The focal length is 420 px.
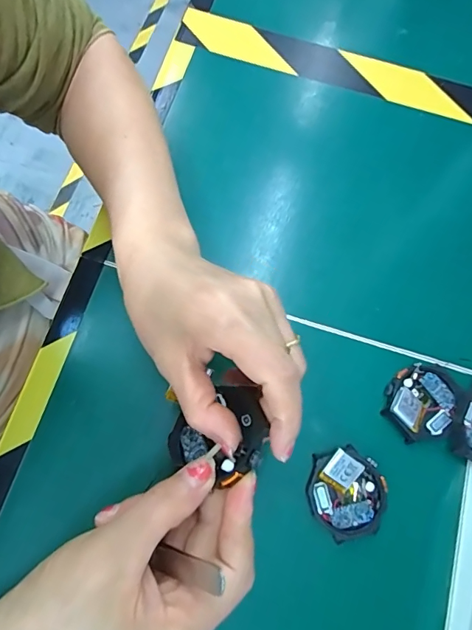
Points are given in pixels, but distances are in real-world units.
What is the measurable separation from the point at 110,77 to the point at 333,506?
0.313m

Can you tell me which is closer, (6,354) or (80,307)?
(80,307)

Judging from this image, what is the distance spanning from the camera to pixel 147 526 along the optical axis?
17.4 cm

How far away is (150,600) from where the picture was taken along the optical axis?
0.553 feet

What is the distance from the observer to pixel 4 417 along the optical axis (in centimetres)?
42.1

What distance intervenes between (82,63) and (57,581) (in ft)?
0.971

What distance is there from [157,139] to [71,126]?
7.3 centimetres

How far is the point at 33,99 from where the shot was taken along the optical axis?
0.905 ft

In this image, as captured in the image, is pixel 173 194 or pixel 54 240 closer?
pixel 173 194

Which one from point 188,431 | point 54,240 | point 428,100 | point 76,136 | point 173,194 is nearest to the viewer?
point 188,431

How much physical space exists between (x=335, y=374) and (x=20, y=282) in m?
0.283

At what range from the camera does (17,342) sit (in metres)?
0.402

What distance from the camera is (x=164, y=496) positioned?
18.1 centimetres

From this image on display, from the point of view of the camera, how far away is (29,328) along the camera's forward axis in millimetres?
415

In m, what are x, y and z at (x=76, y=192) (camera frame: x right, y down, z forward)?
(-0.437, -0.336, 1.157)

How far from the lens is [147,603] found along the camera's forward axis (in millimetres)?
167

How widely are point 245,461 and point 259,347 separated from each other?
0.056 meters

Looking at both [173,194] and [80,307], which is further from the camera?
[80,307]

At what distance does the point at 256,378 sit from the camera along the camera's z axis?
0.173 m

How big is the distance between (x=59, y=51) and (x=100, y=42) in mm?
38

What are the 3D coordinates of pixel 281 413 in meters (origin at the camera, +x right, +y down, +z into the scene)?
(0.019, 0.040, 0.173)

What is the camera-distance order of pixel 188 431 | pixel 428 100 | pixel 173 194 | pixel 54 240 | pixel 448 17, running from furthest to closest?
pixel 448 17 → pixel 54 240 → pixel 428 100 → pixel 173 194 → pixel 188 431

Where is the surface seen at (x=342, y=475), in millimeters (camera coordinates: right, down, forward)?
(67, 101, 267)
